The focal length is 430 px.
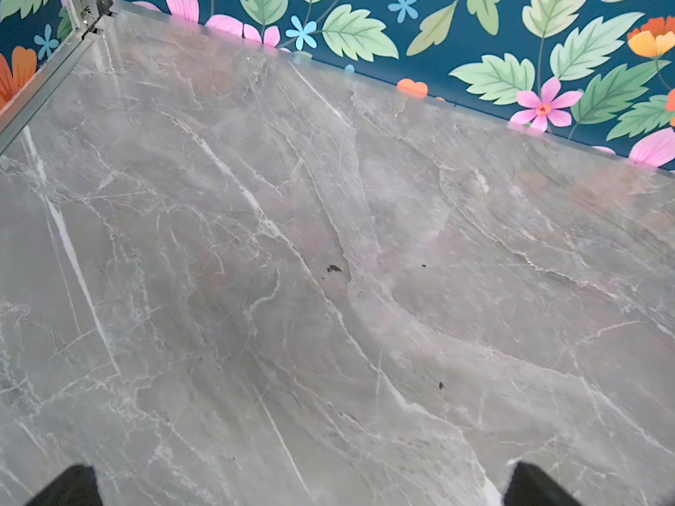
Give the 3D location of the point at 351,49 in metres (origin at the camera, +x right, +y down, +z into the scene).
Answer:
(0.012, -0.194, 0.430)

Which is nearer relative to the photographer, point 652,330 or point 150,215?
point 150,215

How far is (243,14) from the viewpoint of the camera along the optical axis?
0.424 metres

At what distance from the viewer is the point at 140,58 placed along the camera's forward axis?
0.381m

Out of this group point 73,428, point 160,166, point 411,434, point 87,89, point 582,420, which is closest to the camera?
point 73,428

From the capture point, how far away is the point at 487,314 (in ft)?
1.050

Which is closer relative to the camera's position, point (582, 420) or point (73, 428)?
point (73, 428)

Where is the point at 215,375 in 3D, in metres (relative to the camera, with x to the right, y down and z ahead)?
(-0.076, 0.070, 0.258)

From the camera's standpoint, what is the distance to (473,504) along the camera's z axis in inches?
10.01

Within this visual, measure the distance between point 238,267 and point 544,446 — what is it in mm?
227

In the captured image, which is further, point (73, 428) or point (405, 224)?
point (405, 224)

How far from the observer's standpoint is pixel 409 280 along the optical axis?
1.052ft

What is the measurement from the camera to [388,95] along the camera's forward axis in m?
0.421

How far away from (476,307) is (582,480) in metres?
0.116

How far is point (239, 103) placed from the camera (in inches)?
14.84

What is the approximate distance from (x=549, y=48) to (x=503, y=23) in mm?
48

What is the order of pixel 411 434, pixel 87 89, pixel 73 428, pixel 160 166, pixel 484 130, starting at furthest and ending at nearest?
pixel 484 130 → pixel 87 89 → pixel 160 166 → pixel 411 434 → pixel 73 428

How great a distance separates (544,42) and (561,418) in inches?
11.76

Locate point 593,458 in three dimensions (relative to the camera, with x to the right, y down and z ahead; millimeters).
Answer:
(161, 122, 283)

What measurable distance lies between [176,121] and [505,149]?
0.997ft

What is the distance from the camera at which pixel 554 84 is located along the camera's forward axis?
41.7 centimetres

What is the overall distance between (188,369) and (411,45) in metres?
0.343

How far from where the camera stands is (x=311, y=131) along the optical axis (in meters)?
0.377
